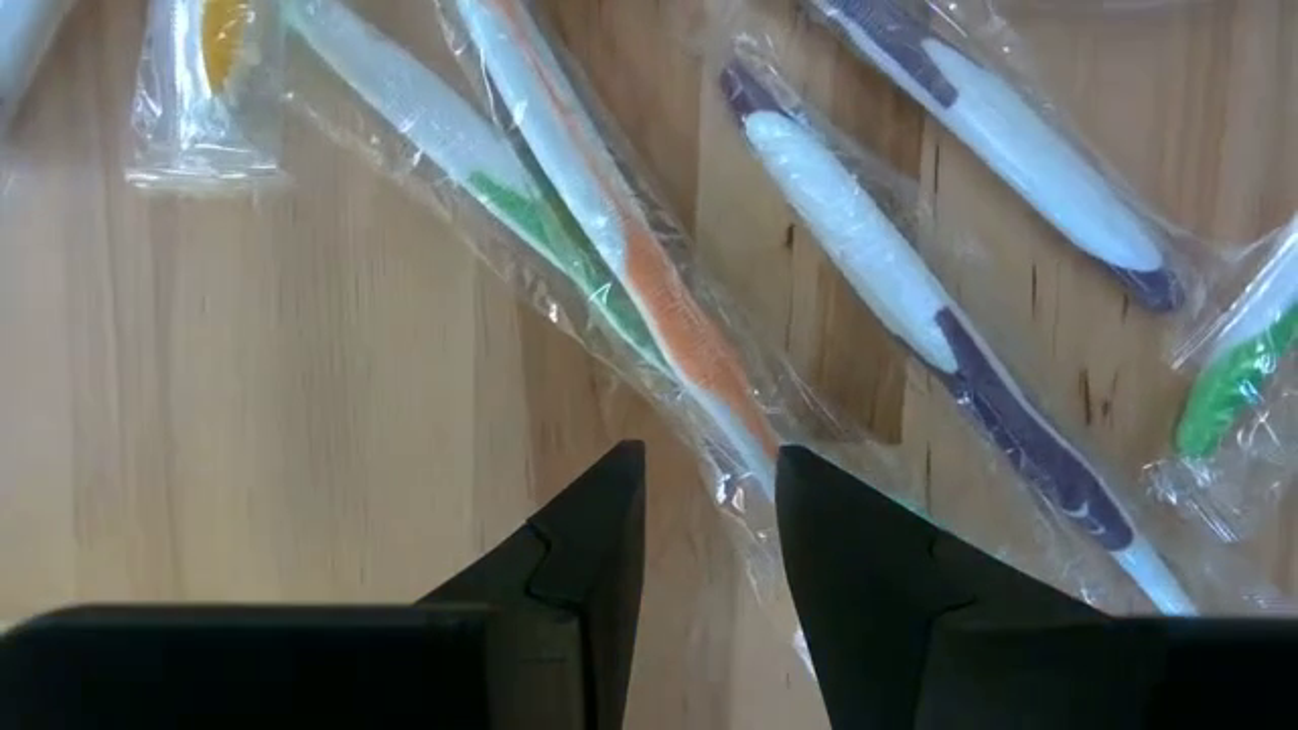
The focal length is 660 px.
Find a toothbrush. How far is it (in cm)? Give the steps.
Location: (877, 260)
Edges: (928, 366), (973, 328)
Apparent size = sqrt((973 - 928)^2 + (366 - 328)^2) = 59 px
Real size ≈ 1.1 cm
Distance from the camera = focal length * real size / apparent size = 660 * 1.1 / 59 = 12.3 cm
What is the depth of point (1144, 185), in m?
0.13
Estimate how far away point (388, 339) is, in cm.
14.0
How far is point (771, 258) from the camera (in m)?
0.14
